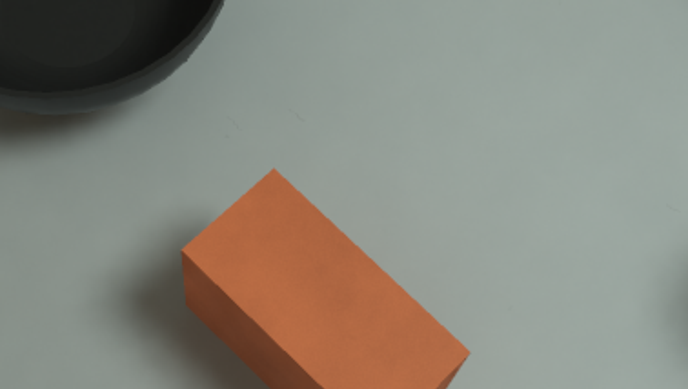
depth check: the block @ <319, 320> vs pixel <53, 257>, which is farther
Answer in a sentence.
In terms of distance to the camera, between the block @ <319, 320> and pixel <53, 257> the larger belongs to pixel <53, 257>.
hey which is further back, pixel <661, 180> or pixel <197, 251>
Answer in a sentence.
As for pixel <661, 180> and pixel <197, 251>, the farther away is pixel <661, 180>.
Please tell me the depth of pixel <186, 17> as seen from the camera. Answer in a sentence.
The depth at pixel <186, 17> is 59.1 centimeters.
Work out how far pixel <459, 260> is from the camera's viewpoint. Answer in a sentence.
Relative to the camera, pixel <459, 260> sits at a depth of 57.5 centimeters.
Please tell me the depth of pixel <135, 93> as seen from the camera. Answer in a sentence.
Along the camera's viewing axis, pixel <135, 93> is 54.3 centimeters out.
